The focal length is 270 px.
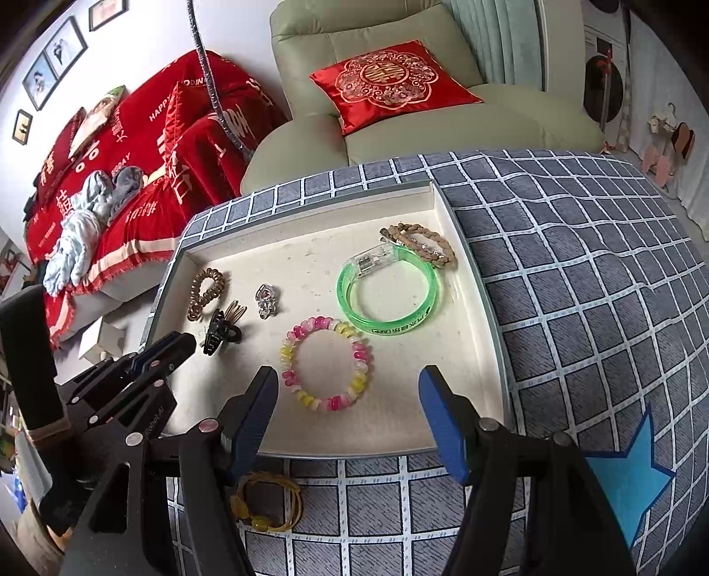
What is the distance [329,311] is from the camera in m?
0.215

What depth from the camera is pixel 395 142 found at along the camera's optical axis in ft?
1.737

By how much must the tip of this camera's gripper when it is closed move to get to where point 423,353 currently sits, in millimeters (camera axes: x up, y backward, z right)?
(2, -49, 51)

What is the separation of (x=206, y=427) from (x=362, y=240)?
0.208 metres

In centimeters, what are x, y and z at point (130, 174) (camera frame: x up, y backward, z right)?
(66.2, -95.2, -111.9)

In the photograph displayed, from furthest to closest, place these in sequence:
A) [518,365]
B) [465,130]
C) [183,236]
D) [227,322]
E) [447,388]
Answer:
1. [465,130]
2. [183,236]
3. [227,322]
4. [518,365]
5. [447,388]

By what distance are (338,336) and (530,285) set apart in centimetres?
15.8

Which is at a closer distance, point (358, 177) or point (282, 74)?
point (358, 177)

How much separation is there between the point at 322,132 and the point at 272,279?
57.4 centimetres

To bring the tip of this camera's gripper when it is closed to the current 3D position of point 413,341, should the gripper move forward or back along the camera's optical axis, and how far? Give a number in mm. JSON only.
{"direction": "forward", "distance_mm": 55}

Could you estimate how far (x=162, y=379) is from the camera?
0.146 m

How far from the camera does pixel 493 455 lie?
60mm

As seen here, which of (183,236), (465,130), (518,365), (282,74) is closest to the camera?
(518,365)

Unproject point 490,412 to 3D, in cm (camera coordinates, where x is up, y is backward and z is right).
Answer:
(-6.7, -14.0, 8.7)

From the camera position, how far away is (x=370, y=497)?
0.138m

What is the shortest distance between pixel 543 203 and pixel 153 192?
3.914ft

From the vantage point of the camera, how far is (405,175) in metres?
0.294

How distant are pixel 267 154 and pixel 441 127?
0.424m

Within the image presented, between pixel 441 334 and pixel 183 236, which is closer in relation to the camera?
pixel 441 334

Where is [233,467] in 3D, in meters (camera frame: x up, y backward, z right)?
(-0.047, -0.063, -0.033)

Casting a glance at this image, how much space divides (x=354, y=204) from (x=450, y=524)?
266 millimetres

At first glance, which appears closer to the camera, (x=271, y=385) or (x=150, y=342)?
(x=271, y=385)

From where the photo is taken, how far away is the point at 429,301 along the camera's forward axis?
0.602ft

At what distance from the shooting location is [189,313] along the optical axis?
0.247 meters

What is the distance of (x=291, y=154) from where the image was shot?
1.803ft

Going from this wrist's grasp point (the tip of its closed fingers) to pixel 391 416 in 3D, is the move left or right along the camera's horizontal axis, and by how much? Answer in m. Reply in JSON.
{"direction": "right", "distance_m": 0.027}

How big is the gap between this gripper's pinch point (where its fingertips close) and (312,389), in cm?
6.5
